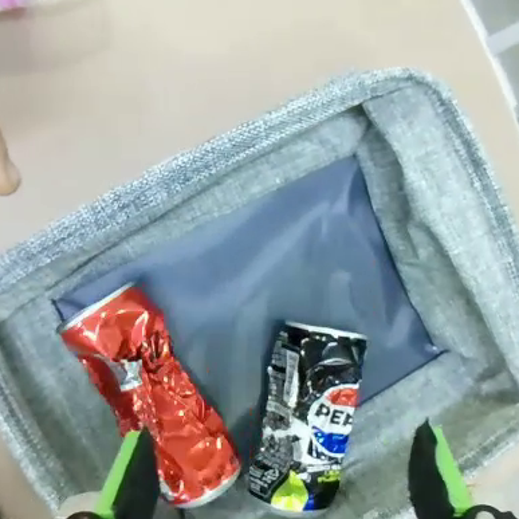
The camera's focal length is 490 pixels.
(1) How wide must the gripper open to fit around the dark crushed can located at (x=310, y=415)?
Solution: 0.053 metres
(2) From where this photo was taken, how far away is the red soda can located at (x=149, y=396)?
Solution: 0.253 metres
(3) What's the z-distance of the dark crushed can located at (x=310, y=415) from the camera?
Solution: 0.271 metres
